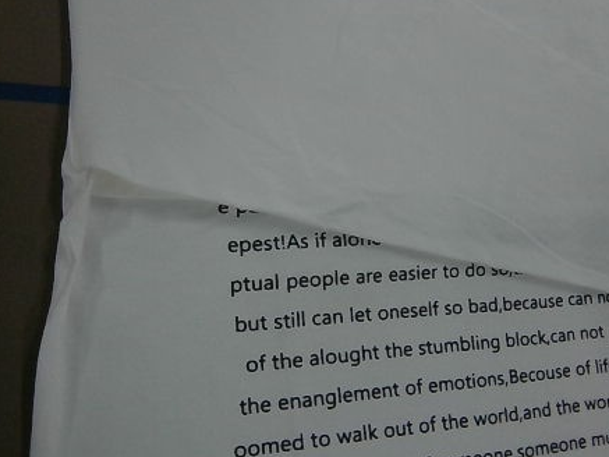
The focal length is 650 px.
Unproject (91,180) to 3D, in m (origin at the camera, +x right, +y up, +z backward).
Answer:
(-0.116, 0.026, -0.350)

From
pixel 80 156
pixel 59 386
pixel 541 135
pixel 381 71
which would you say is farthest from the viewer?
pixel 541 135

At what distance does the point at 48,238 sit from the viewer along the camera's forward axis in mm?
340

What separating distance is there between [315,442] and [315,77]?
0.216 metres

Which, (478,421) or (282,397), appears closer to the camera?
(282,397)

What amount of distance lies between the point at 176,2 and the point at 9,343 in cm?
21.3

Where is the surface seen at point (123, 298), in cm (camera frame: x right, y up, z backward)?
(-9.8, -3.8, -34.7)

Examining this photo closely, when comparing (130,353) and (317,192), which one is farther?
(317,192)

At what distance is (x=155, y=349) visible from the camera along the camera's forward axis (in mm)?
348

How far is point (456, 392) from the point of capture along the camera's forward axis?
396 millimetres

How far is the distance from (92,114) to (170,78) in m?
0.049

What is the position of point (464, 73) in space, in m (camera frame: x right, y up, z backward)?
(0.106, 0.103, -0.430)

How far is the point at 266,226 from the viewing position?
376 millimetres

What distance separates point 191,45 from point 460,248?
206 millimetres

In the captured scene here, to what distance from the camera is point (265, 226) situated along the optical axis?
0.376m

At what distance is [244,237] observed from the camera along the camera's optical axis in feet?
1.219

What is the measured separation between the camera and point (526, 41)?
0.449m

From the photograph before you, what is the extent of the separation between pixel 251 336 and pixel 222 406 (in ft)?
0.134

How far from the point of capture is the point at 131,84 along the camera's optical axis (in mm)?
365

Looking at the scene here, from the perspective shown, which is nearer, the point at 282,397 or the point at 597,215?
the point at 282,397

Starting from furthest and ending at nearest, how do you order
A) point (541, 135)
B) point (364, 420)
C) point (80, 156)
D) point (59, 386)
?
point (541, 135)
point (364, 420)
point (80, 156)
point (59, 386)

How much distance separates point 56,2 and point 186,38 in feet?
0.243

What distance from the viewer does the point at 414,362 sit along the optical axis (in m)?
0.391
